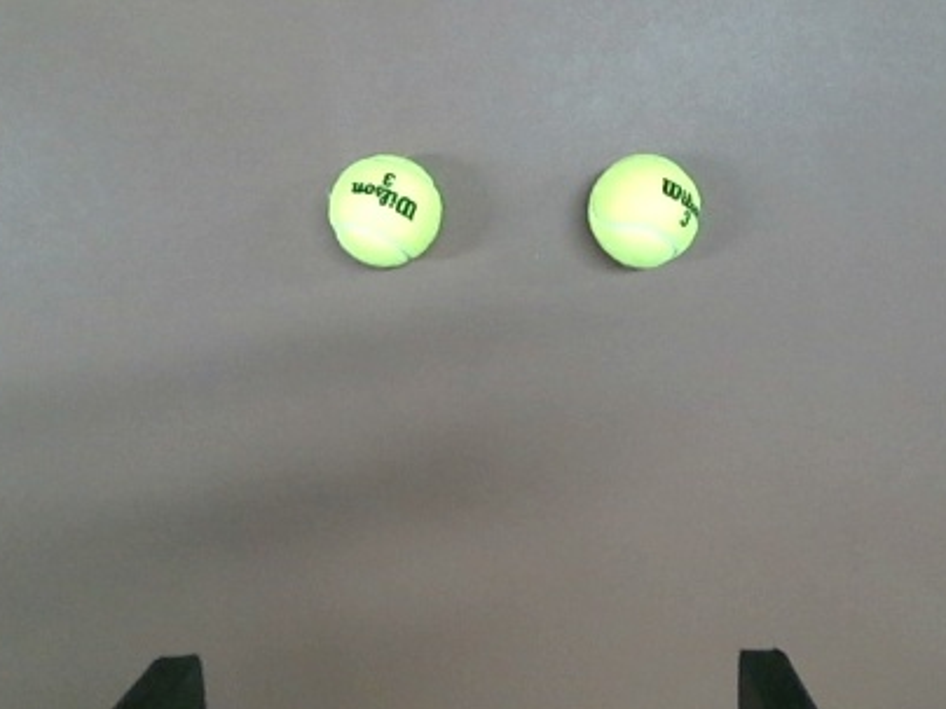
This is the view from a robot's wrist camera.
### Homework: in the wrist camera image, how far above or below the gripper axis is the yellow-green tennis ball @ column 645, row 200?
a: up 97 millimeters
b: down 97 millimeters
a

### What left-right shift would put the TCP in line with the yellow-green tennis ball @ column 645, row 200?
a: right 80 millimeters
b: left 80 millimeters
a

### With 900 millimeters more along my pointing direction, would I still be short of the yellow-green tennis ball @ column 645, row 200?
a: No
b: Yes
a

